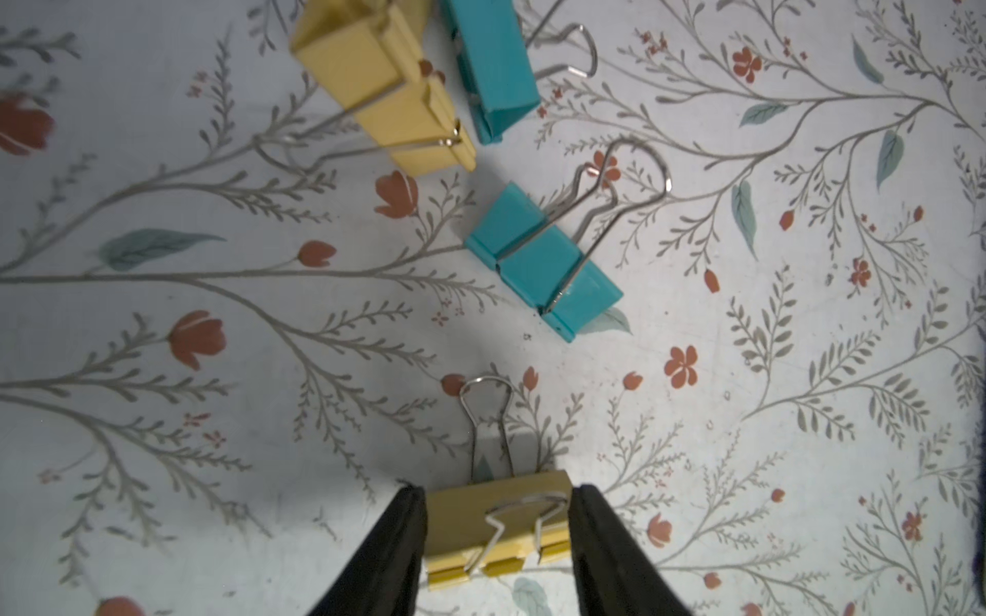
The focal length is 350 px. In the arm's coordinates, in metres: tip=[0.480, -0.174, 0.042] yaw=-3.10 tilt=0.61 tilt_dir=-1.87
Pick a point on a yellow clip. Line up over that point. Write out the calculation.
Yellow clip: at (496, 533)
Going straight down, the gripper lands at: (481, 481)
Error right in the picture ≈ 0.003 m
Error up in the picture ≈ -0.010 m
Picture right, in the arm's axes = (cos(yaw), sin(yaw)) = (cos(-3.10), sin(-3.10)) = (-0.999, -0.042)
Picture up, in the arm's axes = (-sin(yaw), cos(yaw)) = (0.042, -0.999)
Move = error right · picture right + error up · picture up = 0.003 · (-0.999, -0.042) + (-0.010) · (0.042, -0.999) = (-0.003, 0.010) m
Target = tip + move = (0.480, -0.174) + (-0.003, 0.010) = (0.477, -0.164) m
Distance to move = √((-0.003)² + 0.010²) = 0.010 m
Lined up before the move (within 0.02 m)? 0.010 < 0.02, so yes
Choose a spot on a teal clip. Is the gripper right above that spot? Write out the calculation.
Teal clip: at (538, 261)
Going straight down, the gripper lands at: (481, 481)
Error right in the picture ≈ 0.019 m
Error up in the picture ≈ 0.067 m
Picture right, in the arm's axes = (cos(yaw), sin(yaw)) = (cos(-3.10), sin(-3.10)) = (-0.999, -0.042)
Picture up, in the arm's axes = (-sin(yaw), cos(yaw)) = (0.042, -0.999)
Move = error right · picture right + error up · picture up = 0.019 · (-0.999, -0.042) + 0.067 · (0.042, -0.999) = (-0.016, -0.068) m
Target = tip + move = (0.480, -0.174) + (-0.016, -0.068) = (0.464, -0.242) m
Distance to move = √((-0.016)² + (-0.068)²) = 0.070 m
Lined up (within 0.02 m)? 0.070 ≥ 0.02, so no
